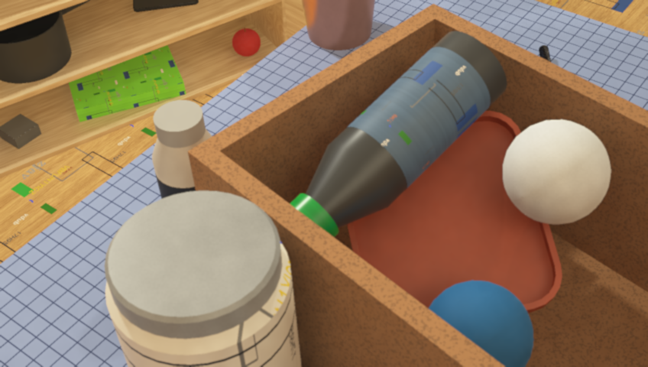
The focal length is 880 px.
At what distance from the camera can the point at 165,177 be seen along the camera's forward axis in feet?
1.79

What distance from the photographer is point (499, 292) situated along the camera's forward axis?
1.448 ft

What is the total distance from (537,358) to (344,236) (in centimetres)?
15.0

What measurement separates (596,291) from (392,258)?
0.14 m

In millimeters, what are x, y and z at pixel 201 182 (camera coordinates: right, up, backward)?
(-68, 1, -489)

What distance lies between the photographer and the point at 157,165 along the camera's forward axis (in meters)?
0.55

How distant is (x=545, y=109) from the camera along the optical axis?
0.53 meters

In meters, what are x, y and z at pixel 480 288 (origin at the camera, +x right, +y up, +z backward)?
(0.078, -0.053, -0.442)

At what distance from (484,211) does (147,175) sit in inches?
10.26

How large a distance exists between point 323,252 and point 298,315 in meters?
0.07

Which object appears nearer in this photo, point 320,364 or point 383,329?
point 383,329

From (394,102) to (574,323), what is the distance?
0.578ft

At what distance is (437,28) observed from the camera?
56.5 centimetres

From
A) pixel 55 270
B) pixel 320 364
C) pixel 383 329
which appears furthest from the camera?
pixel 55 270

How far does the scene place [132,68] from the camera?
1965mm

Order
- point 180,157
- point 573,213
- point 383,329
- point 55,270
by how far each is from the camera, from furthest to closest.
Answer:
point 55,270 > point 180,157 > point 573,213 > point 383,329

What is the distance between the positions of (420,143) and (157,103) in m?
1.51

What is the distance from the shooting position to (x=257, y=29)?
6.927 feet

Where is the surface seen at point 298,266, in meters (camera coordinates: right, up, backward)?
(-0.013, -0.042, -0.448)

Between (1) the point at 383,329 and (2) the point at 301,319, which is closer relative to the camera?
(1) the point at 383,329

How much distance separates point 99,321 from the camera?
550 mm

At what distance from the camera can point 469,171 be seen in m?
0.52
